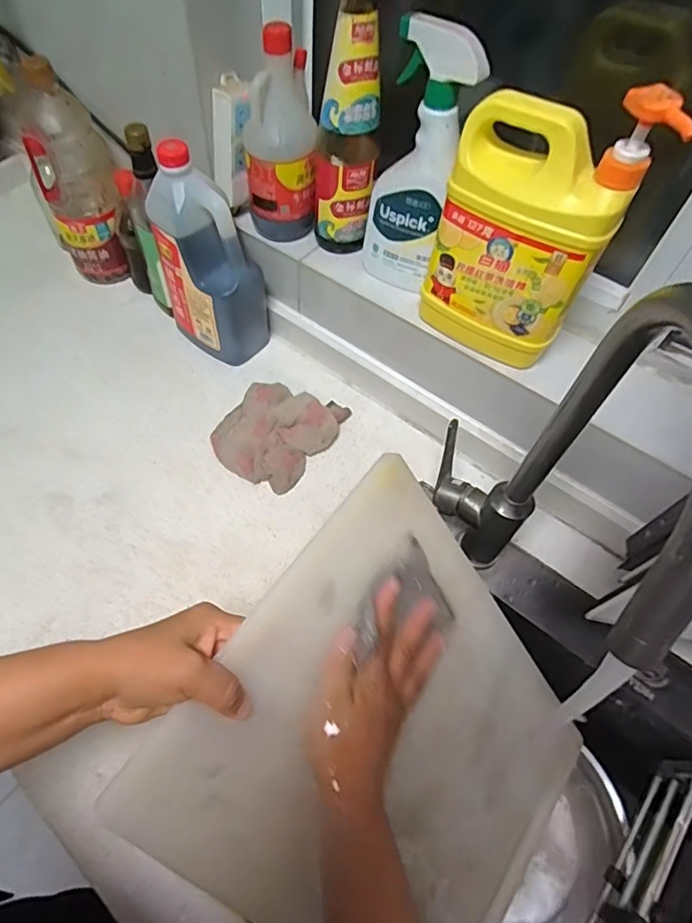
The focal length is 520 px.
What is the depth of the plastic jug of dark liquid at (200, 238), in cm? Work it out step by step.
Edge pixels: (176, 138), (235, 365)
True size ≈ 30.6 cm
Size in pixels = sqrt((235 - 176)^2 + (365 - 138)^2) = 235 px
Depth = focal length * true size / size in pixels = 520 * 30.6 / 235 = 67.7 cm
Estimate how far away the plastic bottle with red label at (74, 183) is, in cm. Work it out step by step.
Edge pixels: (31, 55), (116, 283)
True size ≈ 35.8 cm
Size in pixels = sqrt((116 - 31)^2 + (283 - 55)^2) = 243 px
Depth = focal length * true size / size in pixels = 520 * 35.8 / 243 = 76.6 cm
